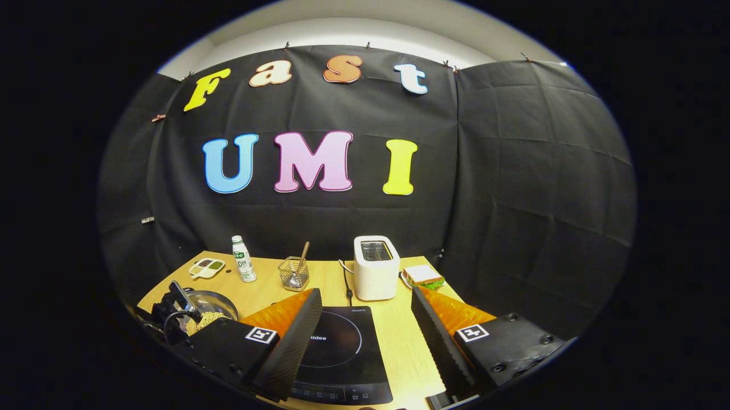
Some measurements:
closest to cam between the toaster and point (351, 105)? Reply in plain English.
Pretty sure it's the toaster.
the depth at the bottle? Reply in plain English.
About 530 millimetres from the camera.
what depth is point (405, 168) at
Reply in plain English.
Looks like 911 millimetres.
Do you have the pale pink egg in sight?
Nope.
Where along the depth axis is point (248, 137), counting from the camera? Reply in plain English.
Depth: 712 millimetres.
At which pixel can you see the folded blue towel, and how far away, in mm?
I don't see any folded blue towel in this image.
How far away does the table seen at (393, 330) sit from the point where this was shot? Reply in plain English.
I'd say 370 millimetres.
